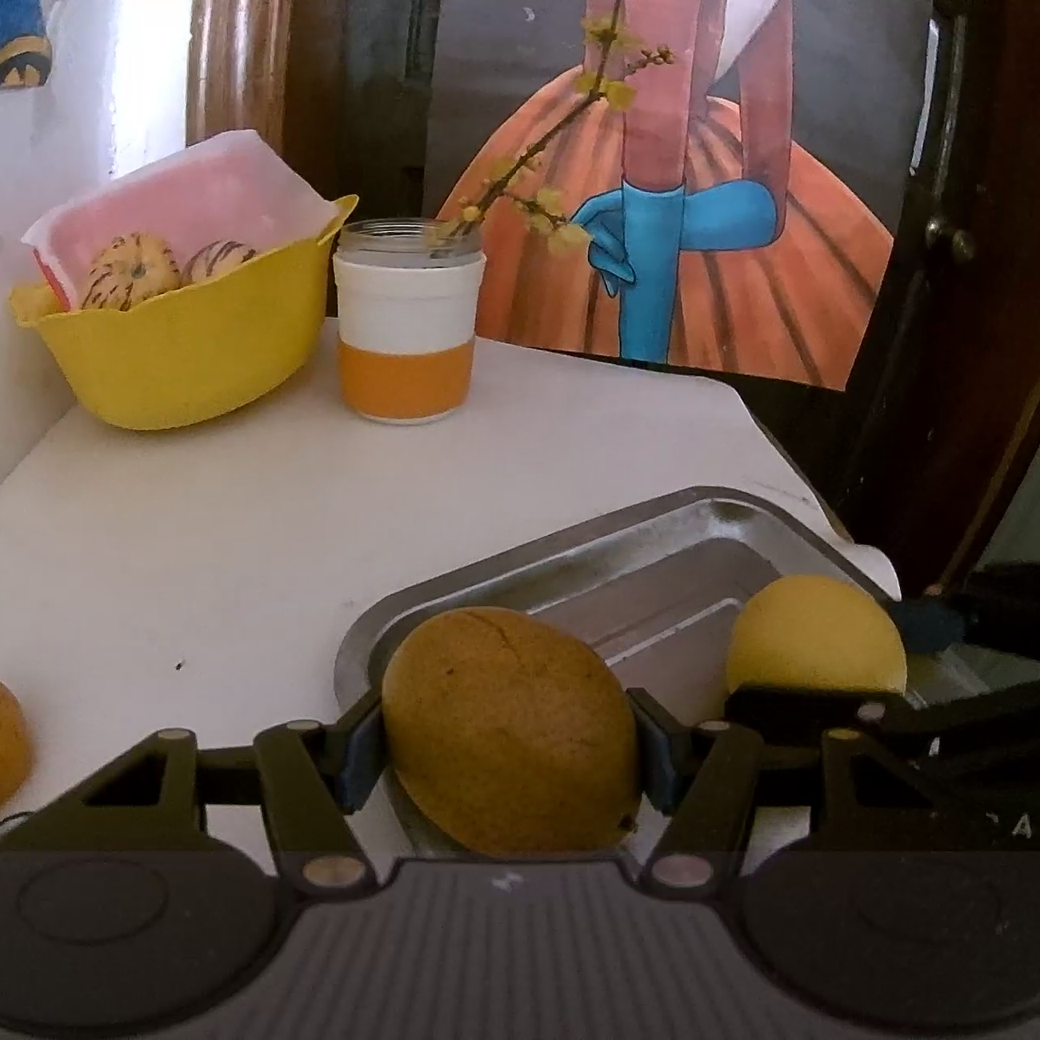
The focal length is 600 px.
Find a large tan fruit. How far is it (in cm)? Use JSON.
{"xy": [510, 727], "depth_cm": 11.2}
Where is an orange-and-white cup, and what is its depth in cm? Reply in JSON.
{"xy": [407, 283], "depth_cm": 27.3}
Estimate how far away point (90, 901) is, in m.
0.045
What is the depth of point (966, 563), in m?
0.642
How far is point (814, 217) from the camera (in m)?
0.572
